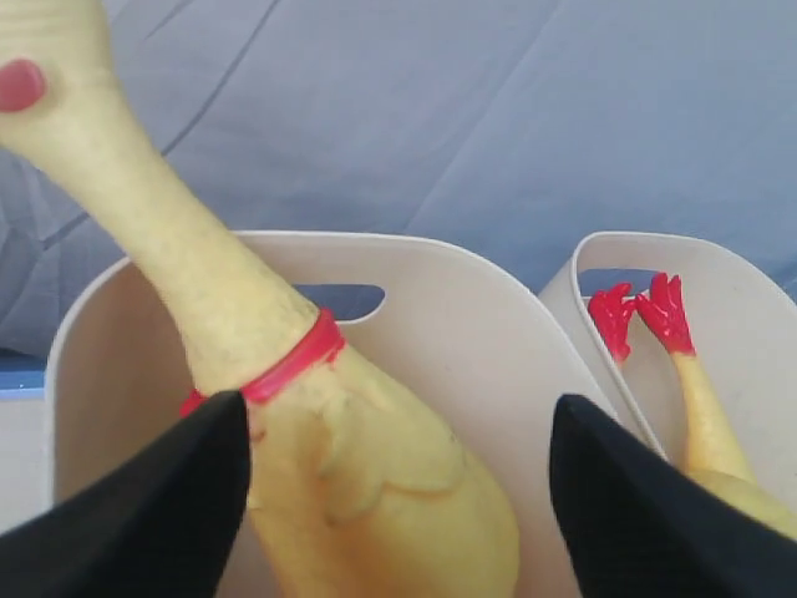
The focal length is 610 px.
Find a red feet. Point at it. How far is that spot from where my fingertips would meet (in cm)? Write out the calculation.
Where the fingertips would meet: pixel (405, 434), depth: about 12.0 cm
Red feet: pixel (663, 312), depth: about 33.3 cm
Ahead = object depth - fingertip depth = 33.3 - 12.0 = 21.3 cm
Right of the fingertips: about 14.2 cm
Down from the fingertips: about -1.0 cm
Distance = sqrt(ahead^2 + right^2 + down^2) = sqrt(21.3^2 + 14.2^2 + (-1.0)^2) = 25.6 cm
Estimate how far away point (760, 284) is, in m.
0.365
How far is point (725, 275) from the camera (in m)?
0.374
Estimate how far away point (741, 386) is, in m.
0.372
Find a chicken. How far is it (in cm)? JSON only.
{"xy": [371, 503], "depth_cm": 17.4}
